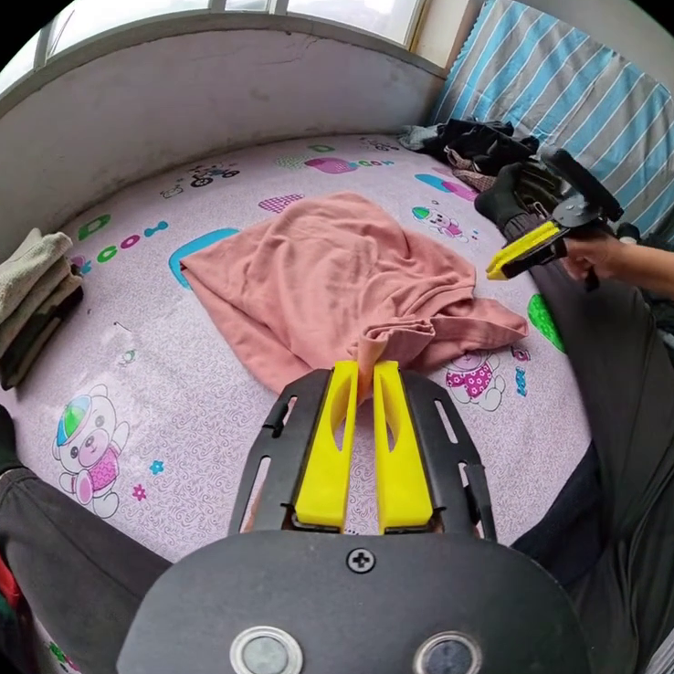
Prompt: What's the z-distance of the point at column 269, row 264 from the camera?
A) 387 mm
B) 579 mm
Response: A) 387 mm

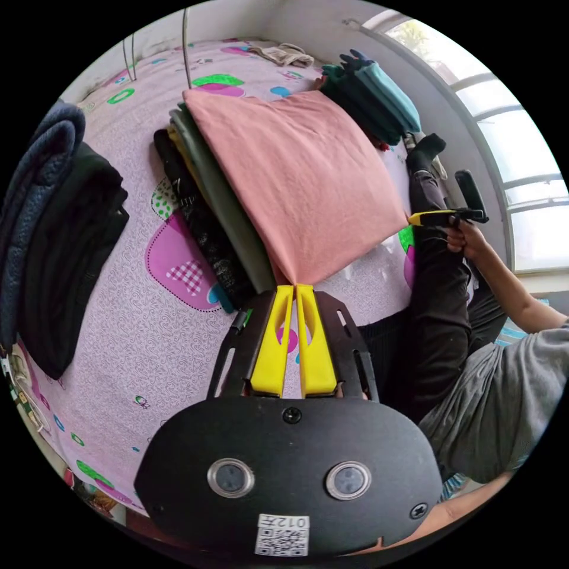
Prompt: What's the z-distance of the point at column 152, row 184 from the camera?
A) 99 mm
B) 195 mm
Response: B) 195 mm

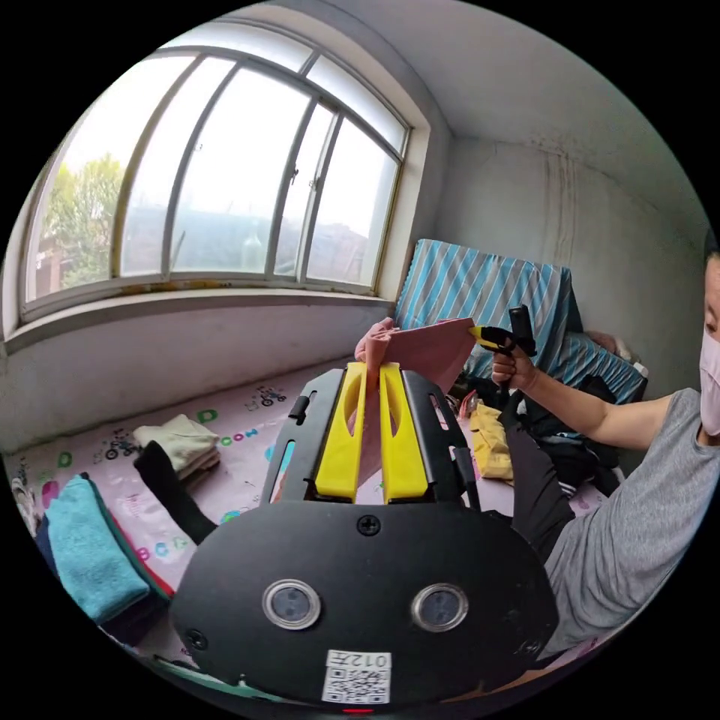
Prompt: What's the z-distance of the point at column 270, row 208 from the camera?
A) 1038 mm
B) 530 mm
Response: A) 1038 mm

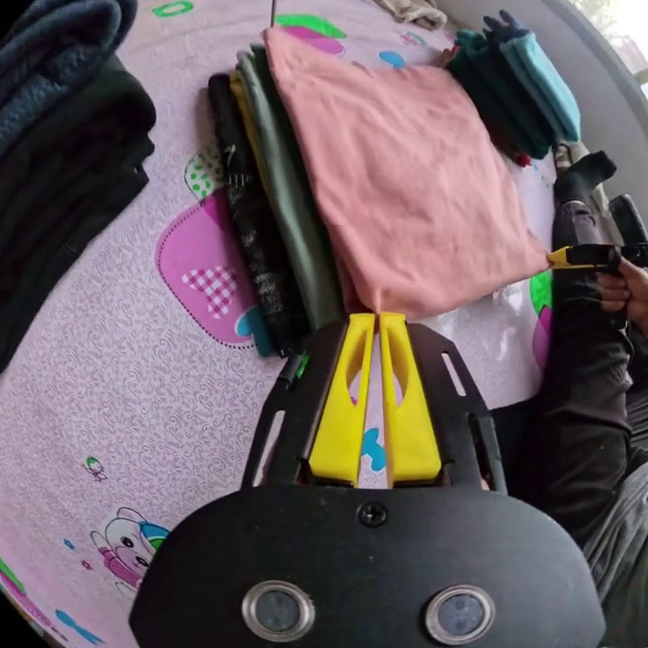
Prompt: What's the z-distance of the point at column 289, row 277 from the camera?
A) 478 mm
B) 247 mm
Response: B) 247 mm

